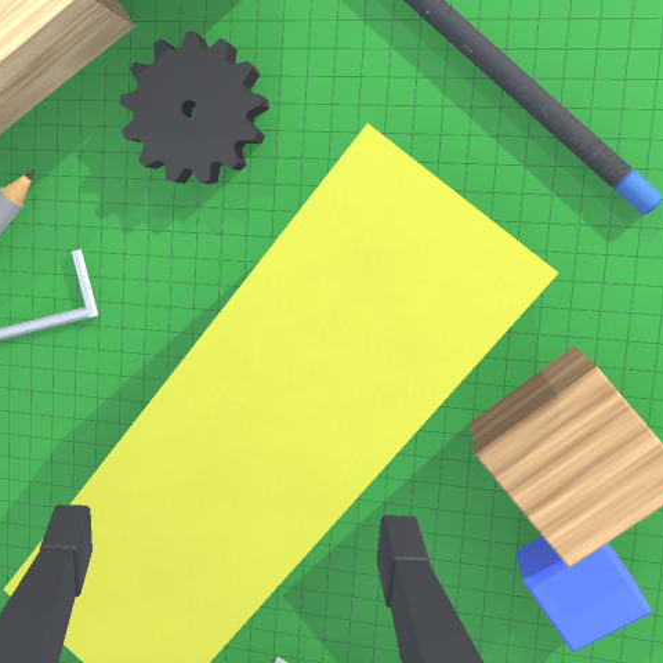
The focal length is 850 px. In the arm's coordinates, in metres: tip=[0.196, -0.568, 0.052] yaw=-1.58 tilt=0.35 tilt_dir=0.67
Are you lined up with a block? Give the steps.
Block: at (292, 405)
Where the gripper would land: (279, 465)
Offset right in the picture: about 0.003 m
Offset up in the picture: about 0.017 m
Picture right, in the arm's axes = (cos(yaw), sin(yaw)) = (cos(-1.58), sin(-1.58)) = (-0.009, -1.000)
Picture up, in the arm's axes = (-sin(yaw), cos(yaw)) = (1.000, -0.009)
Move = offset right * picture right + offset up * picture up = 0.003 * (-0.009, -1.000) + 0.017 * (1.000, -0.009) = (0.017, -0.003) m
Target = tip + move = (0.196, -0.568) + (0.017, -0.003) = (0.213, -0.571) m
Length of the move = sqrt(0.017^2 + (-0.003)^2) = 0.017 m
Lined up (within 0.02 m)? 0.017 < 0.02, so yes
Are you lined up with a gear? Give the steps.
Gear: at (176, 101)
Where the gripper would land: (279, 465)
Offset right in the picture: about -0.049 m
Offset up in the picture: about 0.104 m
Picture right, in the arm's axes = (cos(yaw), sin(yaw)) = (cos(-1.58), sin(-1.58)) = (-0.009, -1.000)
Picture up, in the arm's axes = (-sin(yaw), cos(yaw)) = (1.000, -0.009)
Move = offset right * picture right + offset up * picture up = -0.049 * (-0.009, -1.000) + 0.104 * (1.000, -0.009) = (0.104, 0.048) m
Target = tip + move = (0.196, -0.568) + (0.104, 0.048) = (0.300, -0.520) m
Length of the move = sqrt(0.104^2 + 0.048^2) = 0.115 m
Lined up (within 0.02 m)? 0.115 >= 0.02, so no
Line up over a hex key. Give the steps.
Hex key: at (35, 323)
Where the gripper would land: (279, 465)
Offset right in the picture: about -0.105 m
Offset up in the picture: about 0.025 m
Picture right, in the arm's axes = (cos(yaw), sin(yaw)) = (cos(-1.58), sin(-1.58)) = (-0.009, -1.000)
Picture up, in the arm's axes = (-sin(yaw), cos(yaw)) = (1.000, -0.009)
Move = offset right * picture right + offset up * picture up = -0.105 * (-0.009, -1.000) + 0.025 * (1.000, -0.009) = (0.026, 0.105) m
Target = tip + move = (0.196, -0.568) + (0.026, 0.105) = (0.222, -0.463) m
Length of the move = sqrt(0.026^2 + 0.105^2) = 0.108 m
Lined up before the move (within 0.02 m)? 0.108 >= 0.02, so no
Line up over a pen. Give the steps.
Pen: at (539, 104)
Where the gripper would land: (279, 465)
Offset right in the picture: about 0.066 m
Offset up in the picture: about 0.103 m
Picture right, in the arm's axes = (cos(yaw), sin(yaw)) = (cos(-1.58), sin(-1.58)) = (-0.009, -1.000)
Picture up, in the arm's axes = (-sin(yaw), cos(yaw)) = (1.000, -0.009)
Move = offset right * picture right + offset up * picture up = 0.066 * (-0.009, -1.000) + 0.103 * (1.000, -0.009) = (0.102, -0.067) m
Target = tip + move = (0.196, -0.568) + (0.102, -0.067) = (0.298, -0.635) m
Length of the move = sqrt(0.102^2 + (-0.067)^2) = 0.122 m
Lined up before the move (within 0.02 m)? 0.122 >= 0.02, so no
